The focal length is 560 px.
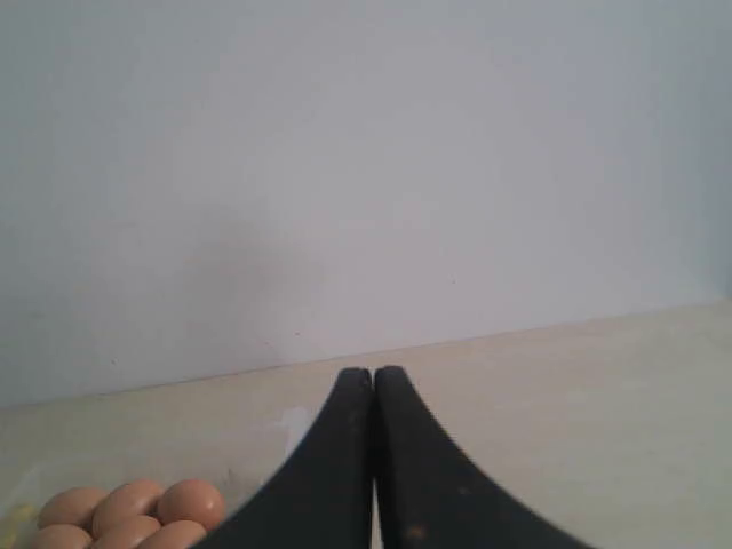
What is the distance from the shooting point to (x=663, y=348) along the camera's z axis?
633 millimetres

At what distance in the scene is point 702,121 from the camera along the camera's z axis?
0.650 meters

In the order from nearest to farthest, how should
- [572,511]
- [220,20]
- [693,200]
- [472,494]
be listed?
[472,494] < [572,511] < [220,20] < [693,200]

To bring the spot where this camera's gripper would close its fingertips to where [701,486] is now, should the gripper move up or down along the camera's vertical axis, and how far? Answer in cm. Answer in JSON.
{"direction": "down", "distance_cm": 14.2}

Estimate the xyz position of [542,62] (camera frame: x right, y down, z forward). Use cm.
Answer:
(19.3, -20.6, 61.5)

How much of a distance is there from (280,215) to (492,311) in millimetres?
287

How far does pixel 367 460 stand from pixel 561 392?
0.534 metres

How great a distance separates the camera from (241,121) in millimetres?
605

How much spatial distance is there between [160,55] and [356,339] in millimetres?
384

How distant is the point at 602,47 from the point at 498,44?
11.5 centimetres

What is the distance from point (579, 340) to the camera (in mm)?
679

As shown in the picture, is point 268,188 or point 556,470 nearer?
point 556,470

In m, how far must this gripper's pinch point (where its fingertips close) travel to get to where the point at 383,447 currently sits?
0.026

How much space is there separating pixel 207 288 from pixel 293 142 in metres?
0.200

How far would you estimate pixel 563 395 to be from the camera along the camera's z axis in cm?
56.9

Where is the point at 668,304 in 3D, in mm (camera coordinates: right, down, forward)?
(385, 66, 721)

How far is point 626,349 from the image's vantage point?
2.105 feet

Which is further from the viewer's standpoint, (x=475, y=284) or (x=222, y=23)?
(x=475, y=284)

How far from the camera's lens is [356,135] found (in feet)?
2.033

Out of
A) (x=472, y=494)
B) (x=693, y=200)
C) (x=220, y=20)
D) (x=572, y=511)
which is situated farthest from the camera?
(x=693, y=200)

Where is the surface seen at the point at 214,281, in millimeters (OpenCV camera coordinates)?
(-175, 35, 659)

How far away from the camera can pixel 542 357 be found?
65.0 centimetres

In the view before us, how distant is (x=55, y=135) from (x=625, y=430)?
626 millimetres

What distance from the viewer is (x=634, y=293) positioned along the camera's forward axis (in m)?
0.713

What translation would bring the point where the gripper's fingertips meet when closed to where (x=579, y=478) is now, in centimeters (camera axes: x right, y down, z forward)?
(17.0, 14.7, 33.3)

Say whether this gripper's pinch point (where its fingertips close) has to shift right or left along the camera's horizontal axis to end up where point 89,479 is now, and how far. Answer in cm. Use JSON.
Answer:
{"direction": "left", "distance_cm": 23.6}

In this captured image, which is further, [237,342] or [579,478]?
[237,342]
